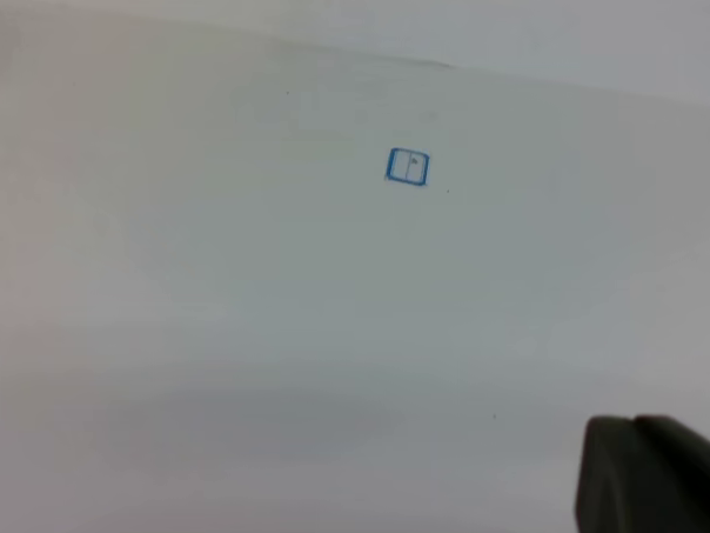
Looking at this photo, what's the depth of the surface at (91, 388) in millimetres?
The surface at (91, 388) is at a depth of 295 millimeters.

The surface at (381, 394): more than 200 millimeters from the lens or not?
yes

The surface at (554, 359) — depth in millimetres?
The surface at (554, 359) appears at a camera distance of 363 millimeters.

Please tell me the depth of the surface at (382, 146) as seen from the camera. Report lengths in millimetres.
The surface at (382, 146) lies at roughly 479 millimeters from the camera.

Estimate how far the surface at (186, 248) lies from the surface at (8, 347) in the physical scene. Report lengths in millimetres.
The straight-line distance between the surface at (8, 347) and the surface at (186, 248) is 99 millimeters.

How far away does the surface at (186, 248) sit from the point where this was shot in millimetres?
The surface at (186, 248) is at a depth of 369 millimeters.

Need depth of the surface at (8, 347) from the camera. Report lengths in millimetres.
The z-distance from the camera to the surface at (8, 347) is 302 millimeters.

